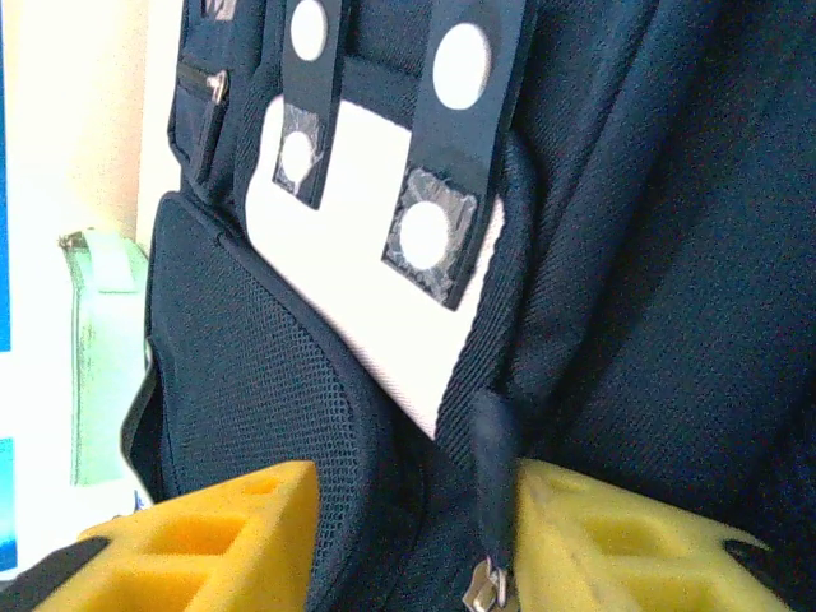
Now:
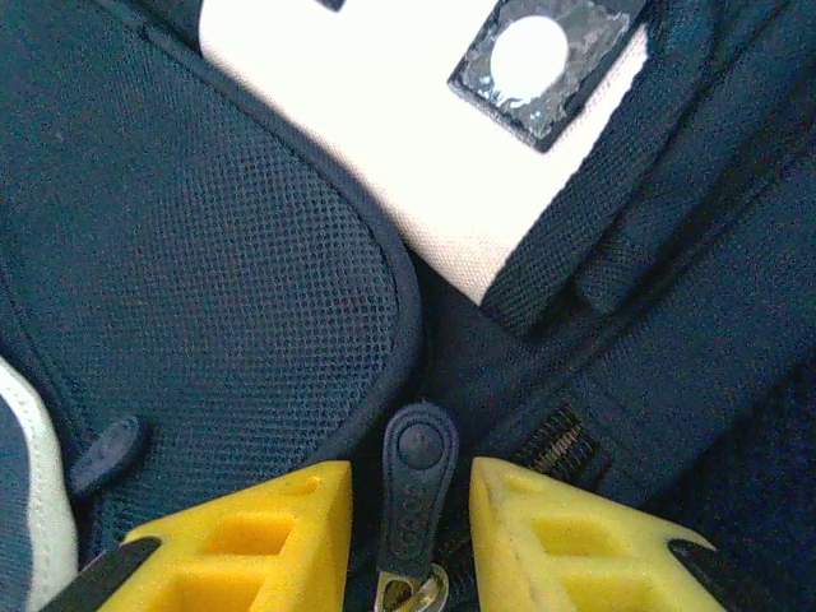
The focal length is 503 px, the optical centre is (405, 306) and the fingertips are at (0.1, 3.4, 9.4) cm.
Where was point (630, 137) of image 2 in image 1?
[497, 297]
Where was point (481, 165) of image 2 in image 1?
[412, 325]
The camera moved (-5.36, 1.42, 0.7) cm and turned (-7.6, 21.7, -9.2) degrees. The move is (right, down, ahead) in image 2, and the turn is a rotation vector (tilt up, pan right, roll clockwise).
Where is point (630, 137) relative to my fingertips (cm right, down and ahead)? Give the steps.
Same point in image 1: (497, 297)
Lens distortion: small
Without the rotation = (497, 297) rotated by (7.6, -21.7, 9.2) degrees = (310, 229)
Disparity in x = 310 − 630 = -320 px
Pixels from centre = 310 − 405 = -95 px
Depth = (focal length × move right − pixels from centre × move ahead) ÷ disparity = (503 × (-5.36) − (-95) × 0.7) ÷ (-320) = (-2696.08 − (-66.5)) ÷ (-320) = -2629.58 ÷ (-320) = 8.2 cm
Right of the camera = (x − centre x) × depth ÷ focal length = (630 − 405) × 8.2 ÷ 503 = 3.7 cm
Down from the camera = (y − centre y) × depth ÷ focal length = (137 − 306) × 8.2 ÷ 503 = -2.8 cm
Offset = (right, down, depth) − fingertips = (3.7, -2.8, 8.2) − (0.1, 3.4, 9.4) = (3.6, -6.2, -1.2) cm
Would closing now pinch that exact spot? no
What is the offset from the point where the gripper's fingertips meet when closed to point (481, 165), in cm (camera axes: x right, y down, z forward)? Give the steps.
Same point in image 1: (412, 325)
Lens distortion: small
Without the rotation = (412, 325) rotated by (7.6, -21.7, 9.2) degrees = (215, 241)
Disparity in x = 215 − 481 = -266 px
Pixels from centre = 215 − 405 = -190 px
Depth = (focal length × move right − pixels from centre × move ahead) ÷ disparity = (503 × (-5.36) − (-190) × 0.7) ÷ (-266) = (-2696.08 − (-133)) ÷ (-266) = -2563.08 ÷ (-266) = 9.6 cm
Right of the camera = (x − centre x) × depth ÷ focal length = (481 − 405) × 9.6 ÷ 503 = 1.5 cm
Down from the camera = (y − centre y) × depth ÷ focal length = (165 − 306) × 9.6 ÷ 503 = -2.7 cm
Offset = (right, down, depth) − fingertips = (1.5, -2.7, 9.6) − (0.1, 3.4, 9.4) = (1.4, -6.1, 0.2) cm
Would closing now pinch that exact spot? no
